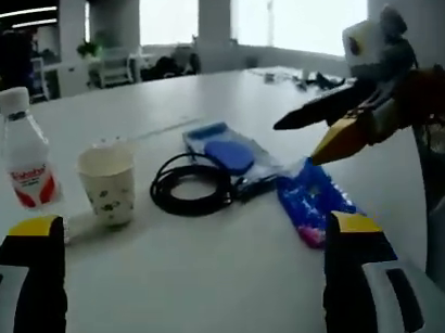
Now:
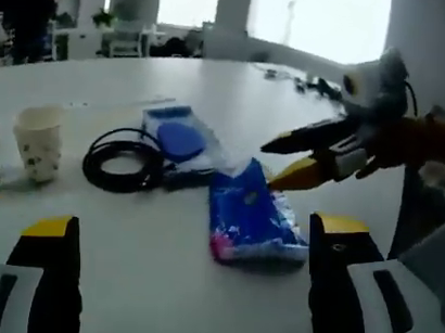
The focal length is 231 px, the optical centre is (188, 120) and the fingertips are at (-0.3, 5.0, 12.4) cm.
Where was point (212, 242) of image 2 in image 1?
[302, 235]
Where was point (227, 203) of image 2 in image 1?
[298, 200]
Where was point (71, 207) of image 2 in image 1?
[159, 241]
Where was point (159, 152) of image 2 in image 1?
[219, 170]
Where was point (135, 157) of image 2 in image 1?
[199, 180]
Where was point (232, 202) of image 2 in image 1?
[303, 198]
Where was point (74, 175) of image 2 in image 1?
[147, 210]
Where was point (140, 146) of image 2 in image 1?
[198, 168]
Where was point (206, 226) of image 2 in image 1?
[290, 224]
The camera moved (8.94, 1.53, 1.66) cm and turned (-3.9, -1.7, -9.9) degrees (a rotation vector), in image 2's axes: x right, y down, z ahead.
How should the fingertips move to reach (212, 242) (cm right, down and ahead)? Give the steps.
Same point in image 1: (302, 235)
Lens distortion: too large to triangulate
Depth by eye ≈ 20.7 cm
Right of the camera ≈ 2.4 cm
Down from the camera ≈ 12.2 cm
From the fingertips = (right, down, depth) − fingertips = (2.4, 12.2, 20.7) − (-0.3, 5.0, 12.4) = (2.7, 7.2, 8.3) cm
Between the fingers? no
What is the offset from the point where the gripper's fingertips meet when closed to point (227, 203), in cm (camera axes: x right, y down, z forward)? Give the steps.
Same point in image 1: (298, 200)
Lens distortion: too large to triangulate
Depth by eye ≈ 25.8 cm
Right of the camera ≈ 4.6 cm
Down from the camera ≈ 9.8 cm
From the fingertips = (right, down, depth) − fingertips = (4.6, 9.8, 25.8) − (-0.3, 5.0, 12.4) = (4.9, 4.8, 13.4) cm
Between the fingers? no
